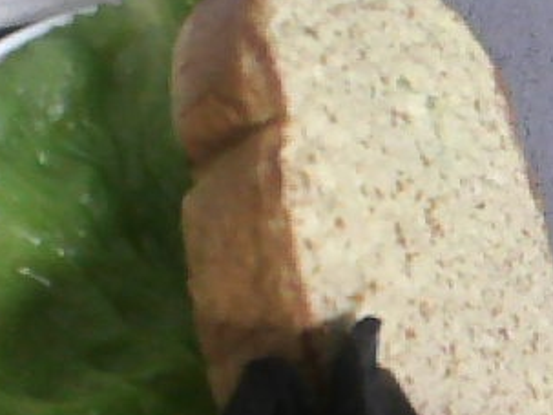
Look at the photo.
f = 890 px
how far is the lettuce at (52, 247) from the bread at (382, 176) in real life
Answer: 5.4 cm
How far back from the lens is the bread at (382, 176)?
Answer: 15.0 cm
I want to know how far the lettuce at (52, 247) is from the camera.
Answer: 14.2 cm
